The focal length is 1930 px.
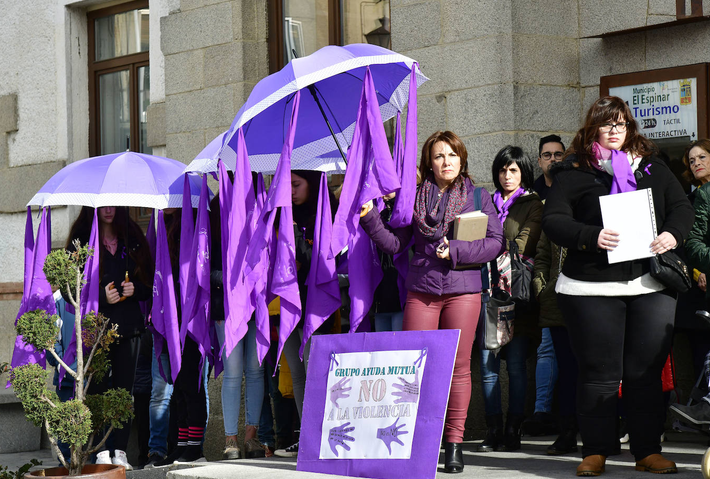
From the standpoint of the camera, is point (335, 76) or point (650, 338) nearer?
point (650, 338)

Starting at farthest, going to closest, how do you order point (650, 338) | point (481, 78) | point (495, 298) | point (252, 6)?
point (252, 6) → point (481, 78) → point (495, 298) → point (650, 338)

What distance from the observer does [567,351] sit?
12040mm

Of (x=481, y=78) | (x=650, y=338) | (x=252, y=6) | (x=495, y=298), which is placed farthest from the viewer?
(x=252, y=6)

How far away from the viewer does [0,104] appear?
71.5ft

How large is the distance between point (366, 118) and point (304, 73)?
47 centimetres

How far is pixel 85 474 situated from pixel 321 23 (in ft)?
23.5

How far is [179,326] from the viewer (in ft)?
44.3

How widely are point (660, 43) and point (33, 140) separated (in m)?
9.59

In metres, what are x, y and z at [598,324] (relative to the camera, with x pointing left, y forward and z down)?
(-1.20, 9.48, 0.42)

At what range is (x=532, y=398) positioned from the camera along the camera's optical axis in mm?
13587

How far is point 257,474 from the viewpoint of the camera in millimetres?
10289

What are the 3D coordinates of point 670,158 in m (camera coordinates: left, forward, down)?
(-2.13, 12.99, -0.55)

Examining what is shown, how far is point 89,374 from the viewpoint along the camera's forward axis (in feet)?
38.1

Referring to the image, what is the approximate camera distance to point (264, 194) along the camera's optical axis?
38.4 feet

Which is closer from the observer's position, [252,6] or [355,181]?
[355,181]

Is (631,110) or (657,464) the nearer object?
(657,464)

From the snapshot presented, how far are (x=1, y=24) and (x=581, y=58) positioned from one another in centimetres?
934

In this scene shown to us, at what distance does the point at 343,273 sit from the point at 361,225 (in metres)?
1.14

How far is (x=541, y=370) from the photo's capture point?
12.6 m

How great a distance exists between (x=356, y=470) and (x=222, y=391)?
2.78 m

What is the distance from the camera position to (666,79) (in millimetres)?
13063

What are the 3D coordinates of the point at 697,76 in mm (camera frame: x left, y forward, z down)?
(-2268, 12758, -1080)
